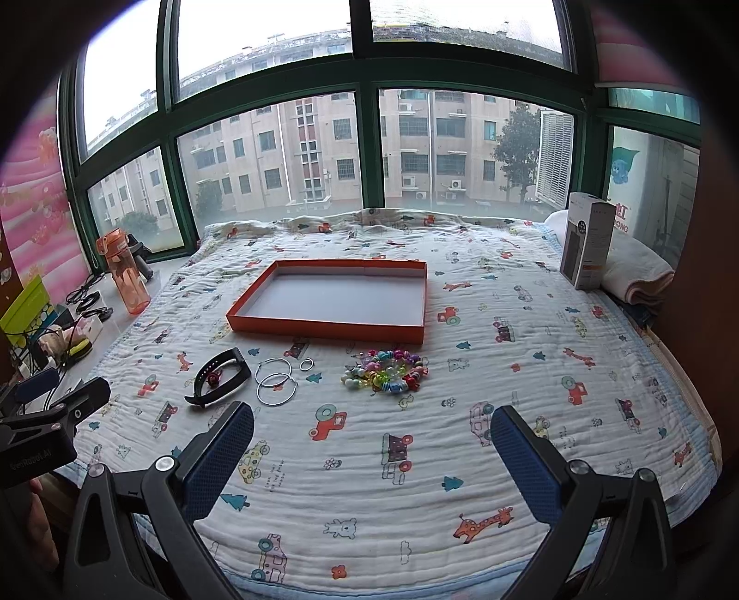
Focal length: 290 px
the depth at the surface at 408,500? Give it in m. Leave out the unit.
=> 0.205
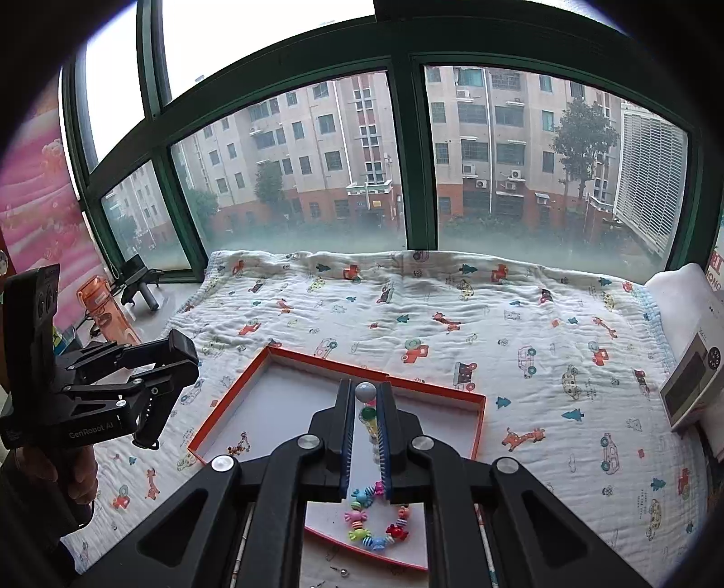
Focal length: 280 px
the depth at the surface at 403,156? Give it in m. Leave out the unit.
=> 0.389
